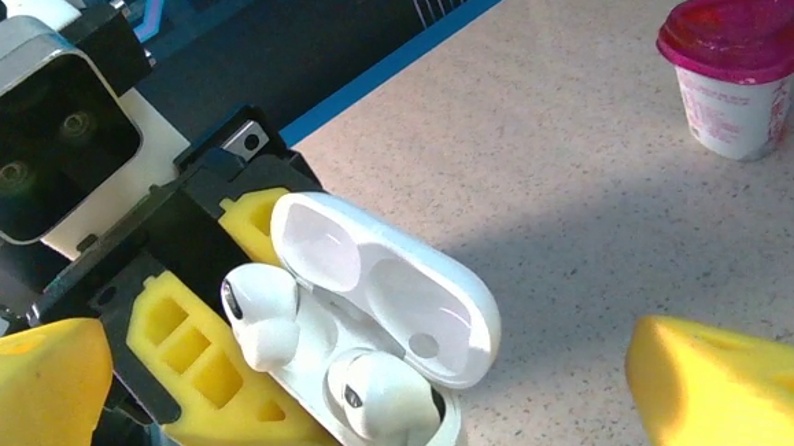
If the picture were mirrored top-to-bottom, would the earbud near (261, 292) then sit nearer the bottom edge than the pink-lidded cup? No.
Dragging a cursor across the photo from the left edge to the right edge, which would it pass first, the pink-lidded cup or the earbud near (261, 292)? The earbud.
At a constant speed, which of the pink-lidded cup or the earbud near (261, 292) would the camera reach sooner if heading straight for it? The earbud.
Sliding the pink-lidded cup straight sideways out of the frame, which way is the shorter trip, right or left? Right.
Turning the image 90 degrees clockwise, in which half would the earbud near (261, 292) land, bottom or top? Top.
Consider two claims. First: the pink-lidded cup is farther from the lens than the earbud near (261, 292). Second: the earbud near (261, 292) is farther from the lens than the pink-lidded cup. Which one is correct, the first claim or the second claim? The first claim.
